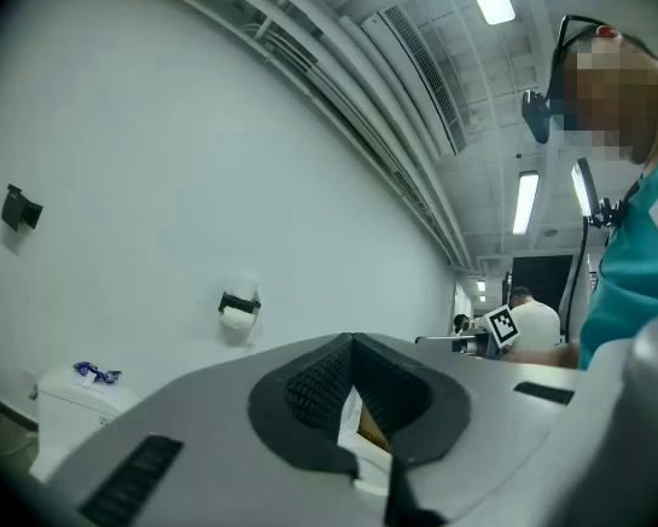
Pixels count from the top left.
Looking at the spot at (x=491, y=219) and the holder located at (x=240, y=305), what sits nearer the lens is the holder located at (x=240, y=305).
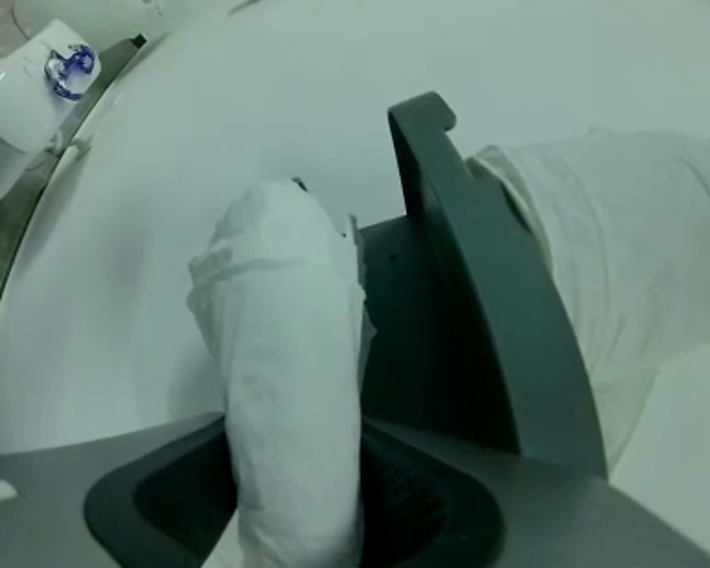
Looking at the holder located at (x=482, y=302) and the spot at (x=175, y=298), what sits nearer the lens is the holder located at (x=482, y=302).
